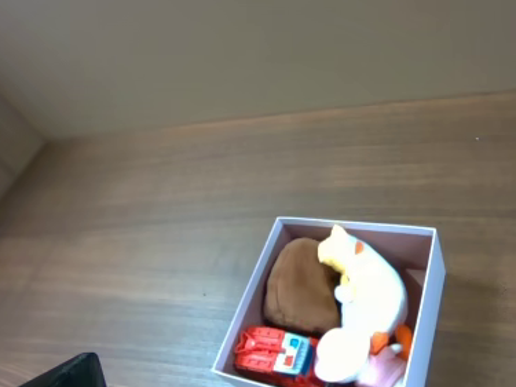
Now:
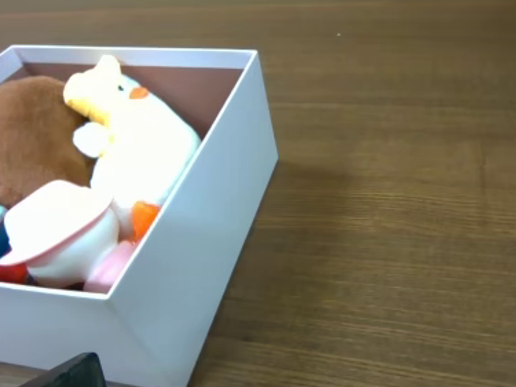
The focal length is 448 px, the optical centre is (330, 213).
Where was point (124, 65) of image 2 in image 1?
[347, 228]
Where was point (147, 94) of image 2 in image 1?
[363, 247]
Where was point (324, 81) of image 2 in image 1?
[470, 193]
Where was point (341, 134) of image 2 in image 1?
[488, 248]
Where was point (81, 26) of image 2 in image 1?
[277, 134]
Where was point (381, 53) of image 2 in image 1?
[514, 158]
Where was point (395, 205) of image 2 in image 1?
out of view
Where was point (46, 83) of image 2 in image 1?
[306, 248]
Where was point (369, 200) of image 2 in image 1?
[513, 310]
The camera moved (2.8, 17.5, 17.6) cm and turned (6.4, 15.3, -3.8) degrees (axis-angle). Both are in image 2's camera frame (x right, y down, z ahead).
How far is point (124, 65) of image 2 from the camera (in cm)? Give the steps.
In image 1: (347, 228)
Lens distortion: small
With the camera's turn undone = (347, 228) rotated by (-6.4, -15.3, 3.8) degrees = (222, 277)
Parallax in y = 277 − 65 = 212 px
Pixels from centre = 277 − 213 = 64 px
Depth = (focal length × move down − pixels from centre × move ahead) ÷ parallax = (448 × 17.5 − 64 × 17.6) ÷ 212 = (7840 − 1126.4) ÷ 212 = 6713.6 ÷ 212 = 31.7 cm
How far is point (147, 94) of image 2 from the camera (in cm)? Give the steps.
In image 1: (363, 247)
Lens distortion: small
With the camera's turn undone = (363, 247) rotated by (-6.4, -15.3, 3.8) degrees = (238, 297)
Parallax in y = 297 − 94 = 203 px
Pixels from centre = 297 − 213 = 84 px
Depth = (focal length × move down − pixels from centre × move ahead) ÷ parallax = (448 × 17.5 − 84 × 17.6) ÷ 203 = (7840 − 1478.4) ÷ 203 = 6361.6 ÷ 203 = 31.3 cm
